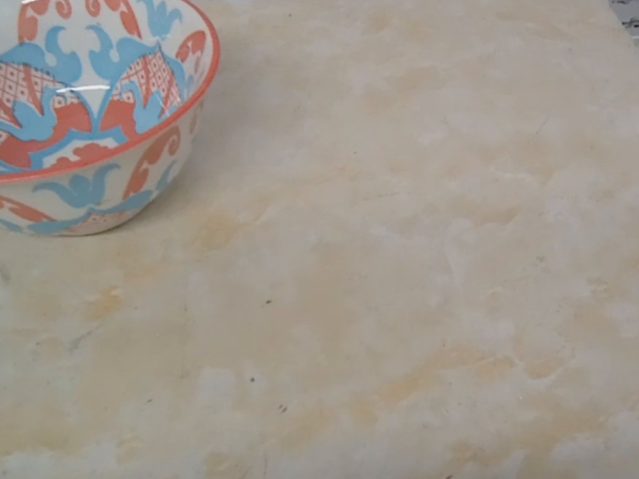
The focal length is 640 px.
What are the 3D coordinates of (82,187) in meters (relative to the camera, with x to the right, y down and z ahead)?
(-0.074, -0.015, 0.215)

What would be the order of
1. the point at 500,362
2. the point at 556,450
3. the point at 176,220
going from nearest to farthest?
the point at 556,450, the point at 500,362, the point at 176,220

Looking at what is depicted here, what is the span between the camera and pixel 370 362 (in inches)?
8.25

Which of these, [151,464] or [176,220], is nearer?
[151,464]

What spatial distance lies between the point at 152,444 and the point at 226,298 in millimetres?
54

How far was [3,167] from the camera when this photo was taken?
26.1cm

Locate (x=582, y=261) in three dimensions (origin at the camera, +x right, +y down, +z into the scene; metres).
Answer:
(0.102, 0.008, 0.233)

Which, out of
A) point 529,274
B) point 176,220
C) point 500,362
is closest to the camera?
point 500,362

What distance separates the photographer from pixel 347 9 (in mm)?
367

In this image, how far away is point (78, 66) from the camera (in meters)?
0.272

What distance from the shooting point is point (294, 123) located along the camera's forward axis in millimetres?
296

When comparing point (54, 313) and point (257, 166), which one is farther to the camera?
point (257, 166)

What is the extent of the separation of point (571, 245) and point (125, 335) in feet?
0.548

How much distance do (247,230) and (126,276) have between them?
4.6 cm

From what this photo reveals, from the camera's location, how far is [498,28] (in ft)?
1.138

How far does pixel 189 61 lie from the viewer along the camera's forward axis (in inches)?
10.32

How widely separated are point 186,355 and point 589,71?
0.786 feet

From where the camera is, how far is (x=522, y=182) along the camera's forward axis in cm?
26.4

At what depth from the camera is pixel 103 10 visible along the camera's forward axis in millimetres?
269

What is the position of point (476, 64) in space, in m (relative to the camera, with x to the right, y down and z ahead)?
(0.082, -0.083, 0.323)

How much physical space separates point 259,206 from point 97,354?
3.13 inches

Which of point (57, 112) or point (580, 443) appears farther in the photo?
point (57, 112)
